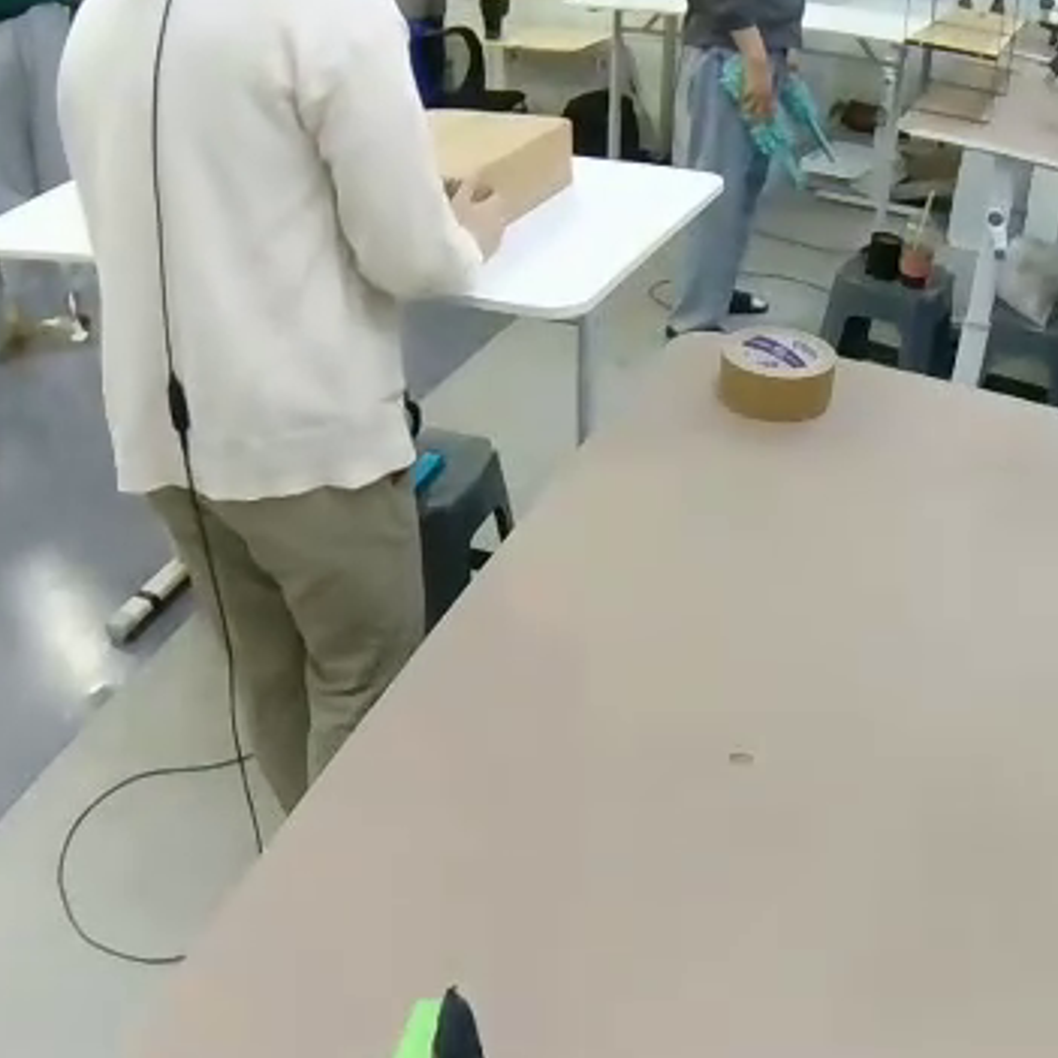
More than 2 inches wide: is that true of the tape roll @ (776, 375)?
Yep
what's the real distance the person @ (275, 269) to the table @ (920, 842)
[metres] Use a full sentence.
The straight-line distance between the person @ (275, 269) and the table @ (920, 842) is 0.734 metres.
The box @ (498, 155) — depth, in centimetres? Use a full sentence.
The distance from the camera to the box @ (498, 155) is 131.0 centimetres.
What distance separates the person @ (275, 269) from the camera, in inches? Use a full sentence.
The depth of the person @ (275, 269) is 35.3 inches.
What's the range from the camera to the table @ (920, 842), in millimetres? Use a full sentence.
The distance from the camera to the table @ (920, 842) is 648 millimetres.
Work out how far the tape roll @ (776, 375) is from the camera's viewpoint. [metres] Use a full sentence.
The distance from the camera to the tape roll @ (776, 375) is 0.978 metres.
